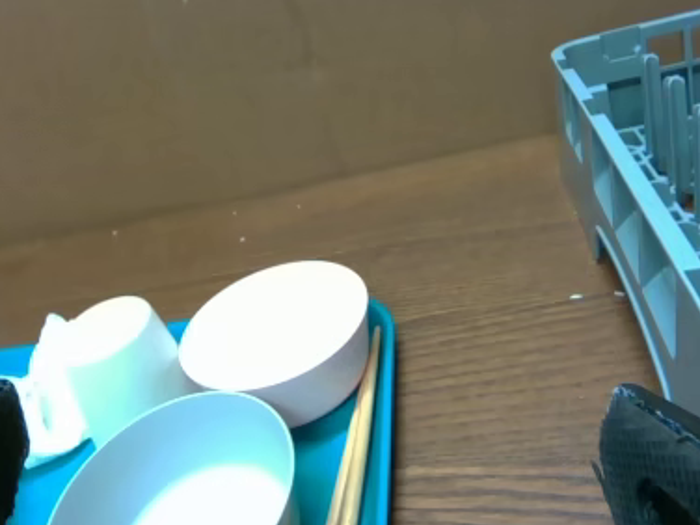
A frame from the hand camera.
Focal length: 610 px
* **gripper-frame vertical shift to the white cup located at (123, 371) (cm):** 15 down
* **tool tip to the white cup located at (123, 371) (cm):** 26
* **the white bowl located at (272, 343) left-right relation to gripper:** left
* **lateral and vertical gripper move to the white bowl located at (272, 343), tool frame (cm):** 2 left, 16 down
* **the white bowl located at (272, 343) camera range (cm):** 35
